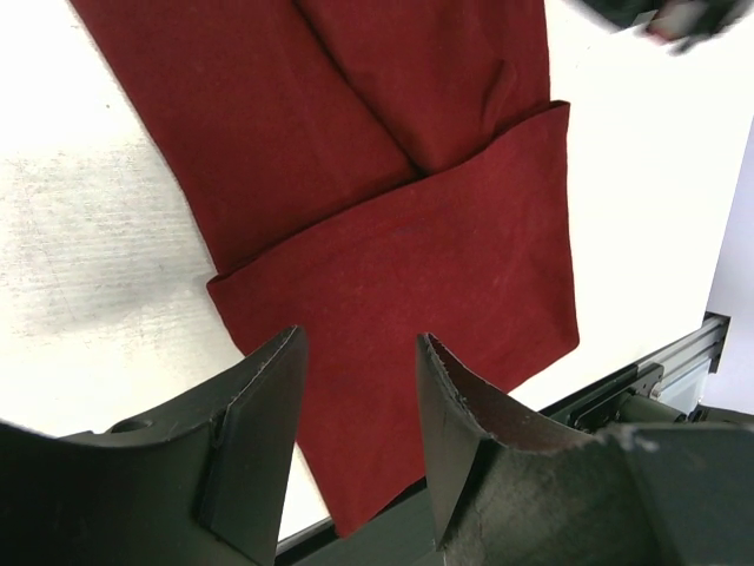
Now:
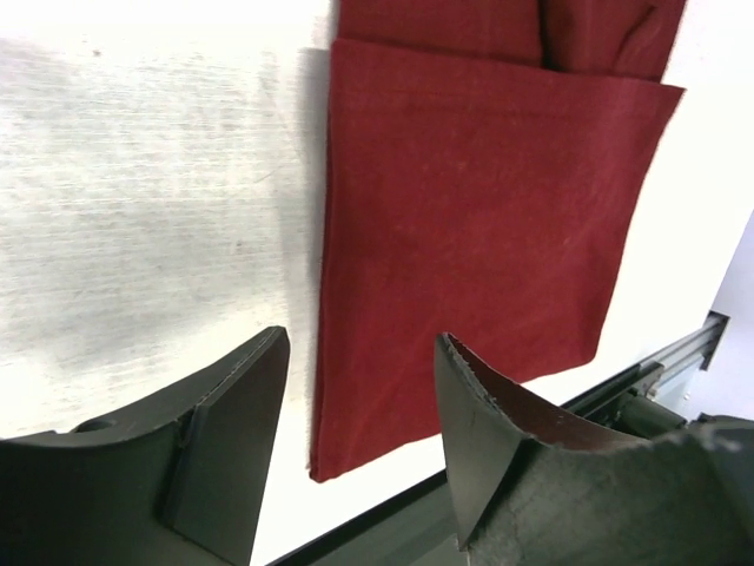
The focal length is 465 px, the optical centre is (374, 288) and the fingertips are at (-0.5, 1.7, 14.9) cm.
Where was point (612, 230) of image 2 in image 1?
[550, 238]
